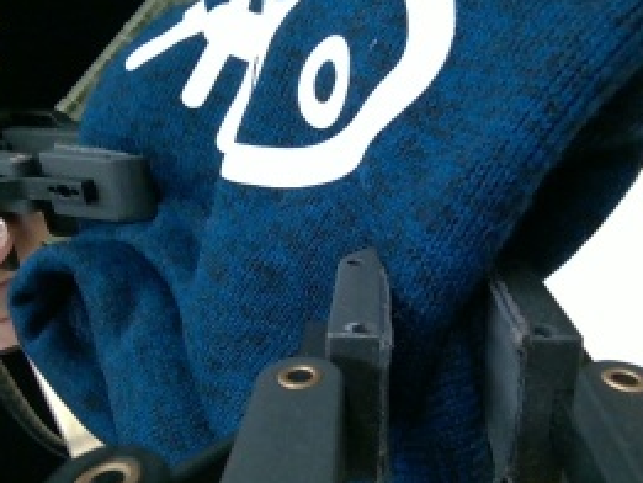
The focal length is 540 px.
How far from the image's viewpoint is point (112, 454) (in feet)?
0.205

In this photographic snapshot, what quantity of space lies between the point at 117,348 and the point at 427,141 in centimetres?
12.1

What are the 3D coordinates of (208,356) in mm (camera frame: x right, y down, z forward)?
(-28, 29, 139)

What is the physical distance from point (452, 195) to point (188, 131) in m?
0.124

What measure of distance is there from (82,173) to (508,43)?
0.517 feet

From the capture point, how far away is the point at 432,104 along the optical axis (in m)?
0.097

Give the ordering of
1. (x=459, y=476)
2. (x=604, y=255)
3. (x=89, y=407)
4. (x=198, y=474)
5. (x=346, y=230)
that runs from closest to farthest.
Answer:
(x=198, y=474), (x=459, y=476), (x=346, y=230), (x=89, y=407), (x=604, y=255)

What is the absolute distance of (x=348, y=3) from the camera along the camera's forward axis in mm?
141

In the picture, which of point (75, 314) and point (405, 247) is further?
point (75, 314)

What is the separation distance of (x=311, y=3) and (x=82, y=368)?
0.455 ft

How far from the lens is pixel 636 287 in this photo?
221 mm

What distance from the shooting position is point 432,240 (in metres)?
0.088

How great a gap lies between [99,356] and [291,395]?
125 millimetres

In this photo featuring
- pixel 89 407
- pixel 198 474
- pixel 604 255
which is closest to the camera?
pixel 198 474

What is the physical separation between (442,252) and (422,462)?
0.037 meters

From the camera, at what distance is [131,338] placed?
0.552 ft

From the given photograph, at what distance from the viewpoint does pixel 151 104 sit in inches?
7.83

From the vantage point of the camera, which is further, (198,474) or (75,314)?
(75,314)

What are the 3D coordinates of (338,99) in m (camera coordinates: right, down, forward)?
(0.004, -0.034, 0.128)

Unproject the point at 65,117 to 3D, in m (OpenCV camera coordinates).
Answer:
(-0.118, -0.058, 0.261)

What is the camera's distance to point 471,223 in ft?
0.278

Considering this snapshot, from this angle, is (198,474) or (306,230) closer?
(198,474)

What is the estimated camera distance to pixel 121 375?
0.546 feet
